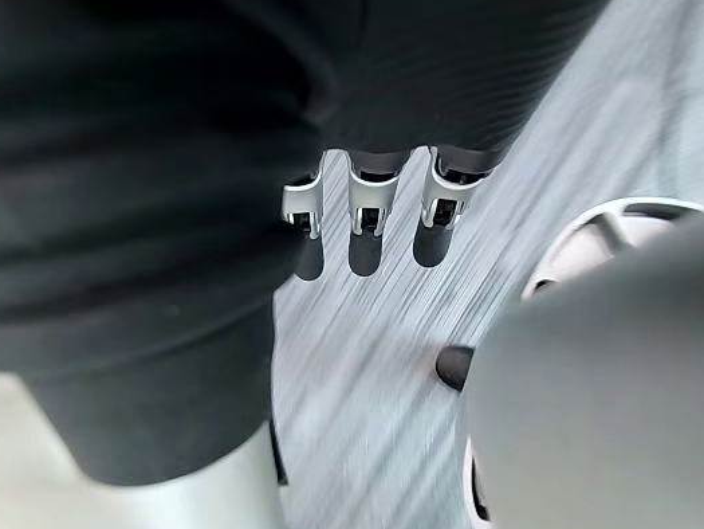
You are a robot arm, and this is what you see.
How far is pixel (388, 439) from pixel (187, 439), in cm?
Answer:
Around 55.0 cm, point to point.
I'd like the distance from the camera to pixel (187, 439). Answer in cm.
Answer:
5.8 cm, roughly.
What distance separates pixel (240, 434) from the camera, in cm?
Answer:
I'd say 6.4 cm.
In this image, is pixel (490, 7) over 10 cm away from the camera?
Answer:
no
